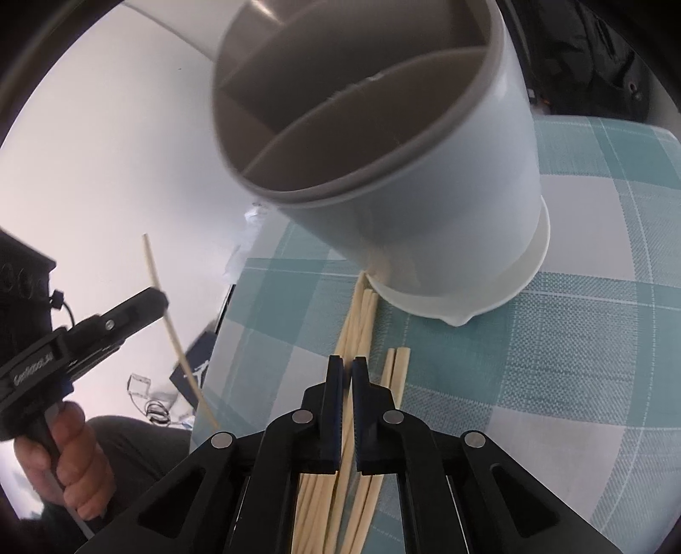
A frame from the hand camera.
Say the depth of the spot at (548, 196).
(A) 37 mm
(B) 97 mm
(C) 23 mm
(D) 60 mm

(B) 97 mm

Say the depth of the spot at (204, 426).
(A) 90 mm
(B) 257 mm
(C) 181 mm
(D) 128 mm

(C) 181 mm

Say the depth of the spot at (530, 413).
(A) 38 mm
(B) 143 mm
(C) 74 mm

(C) 74 mm

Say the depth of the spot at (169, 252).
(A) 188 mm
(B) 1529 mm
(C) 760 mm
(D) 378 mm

(C) 760 mm

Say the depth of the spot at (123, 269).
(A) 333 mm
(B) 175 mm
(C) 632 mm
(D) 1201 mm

(C) 632 mm

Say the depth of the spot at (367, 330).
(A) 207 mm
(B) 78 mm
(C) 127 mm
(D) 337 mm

(C) 127 mm

